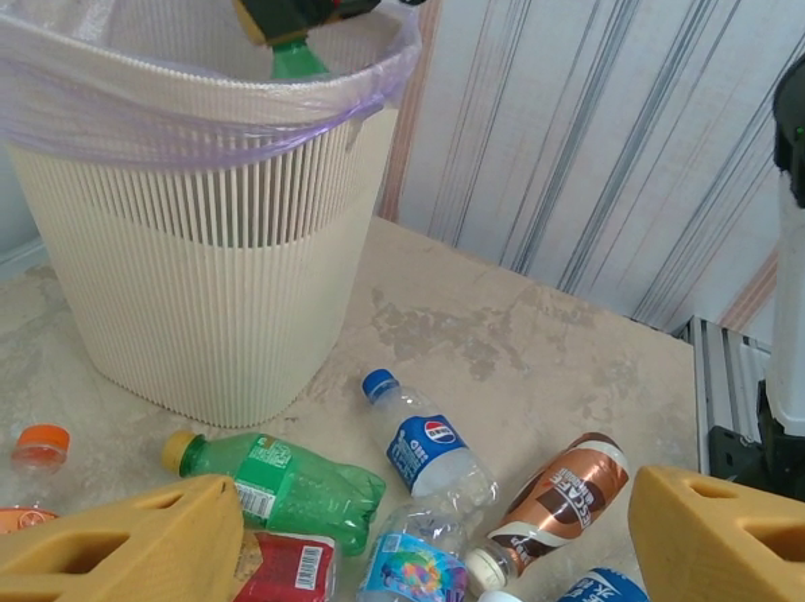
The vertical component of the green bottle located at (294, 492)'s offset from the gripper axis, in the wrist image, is 20.3cm down.
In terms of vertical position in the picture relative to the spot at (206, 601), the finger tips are further up.
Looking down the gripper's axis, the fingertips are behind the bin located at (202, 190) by 21.3cm.
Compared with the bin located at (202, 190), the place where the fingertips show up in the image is lower.
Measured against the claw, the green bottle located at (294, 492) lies left.
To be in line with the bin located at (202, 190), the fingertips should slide 12.4cm left.
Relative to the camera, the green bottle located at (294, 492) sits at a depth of 35.9cm.
